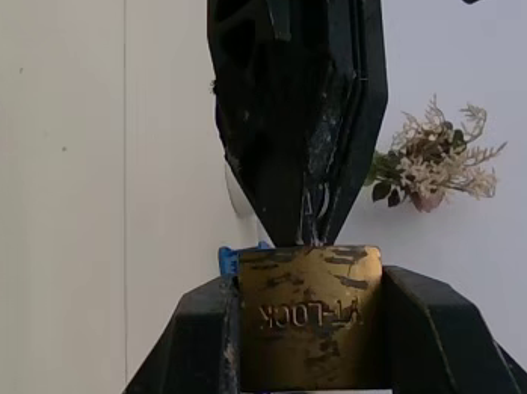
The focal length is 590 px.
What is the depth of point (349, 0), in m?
0.118
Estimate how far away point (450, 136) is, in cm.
72.5
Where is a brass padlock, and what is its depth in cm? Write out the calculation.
Position in the image: (307, 317)
Edges: (308, 248), (313, 390)
Size in pixels = √((313 - 308)² + (390 - 248)²) = 142 px
True size ≈ 2.3 cm
Distance = focal length × true size / size in pixels = 590 × 2.3 / 142 = 9.6 cm
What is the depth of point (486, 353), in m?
0.070
